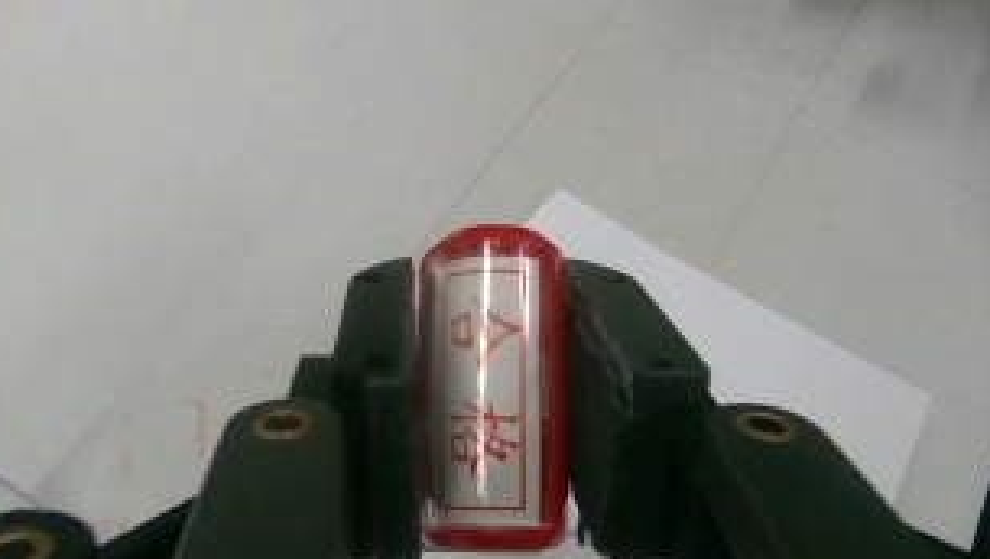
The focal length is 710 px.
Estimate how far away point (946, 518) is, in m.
0.221
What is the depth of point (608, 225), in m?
0.260
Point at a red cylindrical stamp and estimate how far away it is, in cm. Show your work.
Position in the image: (491, 378)
Edges: (489, 225), (495, 547)
Size in pixels = √((495 - 489)² + (547 - 225)²) = 322 px
Real size ≈ 4.8 cm
Distance = focal length · real size / size in pixels = 710 · 4.8 / 322 = 10.6 cm
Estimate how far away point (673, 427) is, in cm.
8.4
